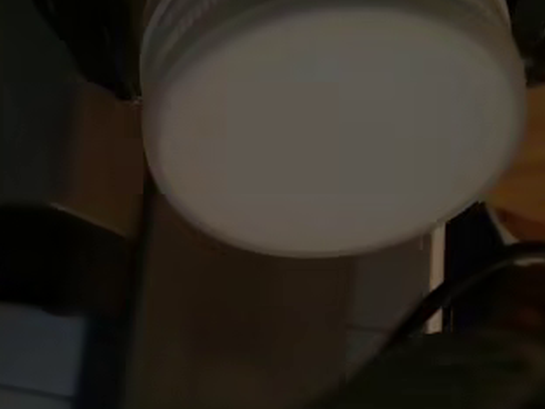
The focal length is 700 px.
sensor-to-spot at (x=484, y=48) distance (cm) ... 6.2
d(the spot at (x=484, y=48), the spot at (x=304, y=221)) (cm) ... 2.6
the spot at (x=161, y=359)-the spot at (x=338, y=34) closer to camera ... spot at (x=338, y=34)
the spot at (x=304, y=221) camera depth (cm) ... 7.6
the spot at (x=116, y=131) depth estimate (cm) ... 26.2
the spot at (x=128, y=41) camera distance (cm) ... 7.6
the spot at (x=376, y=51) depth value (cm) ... 6.0
